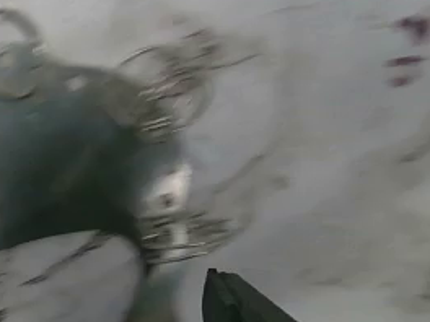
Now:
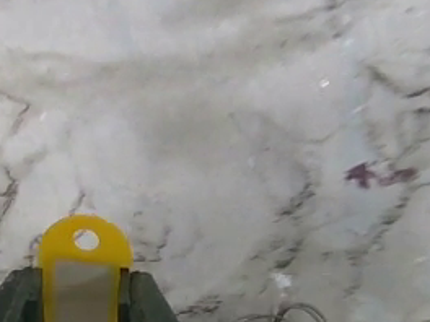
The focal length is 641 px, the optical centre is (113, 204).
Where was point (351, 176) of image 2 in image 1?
out of view
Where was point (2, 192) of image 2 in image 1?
out of view
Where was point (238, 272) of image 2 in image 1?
out of view
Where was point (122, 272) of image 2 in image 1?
moved
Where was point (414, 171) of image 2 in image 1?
out of view
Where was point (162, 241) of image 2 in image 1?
out of view
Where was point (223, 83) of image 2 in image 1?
out of view
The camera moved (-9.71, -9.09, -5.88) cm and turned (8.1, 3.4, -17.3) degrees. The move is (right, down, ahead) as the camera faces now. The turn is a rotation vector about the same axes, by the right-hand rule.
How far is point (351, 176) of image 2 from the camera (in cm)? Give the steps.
Match in image 1: out of view, so can't triangulate
Depth by eye ≈ 22.3 cm
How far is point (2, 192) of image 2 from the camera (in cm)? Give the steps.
Match in image 1: out of view, so can't triangulate
Depth by eye ≈ 22.0 cm
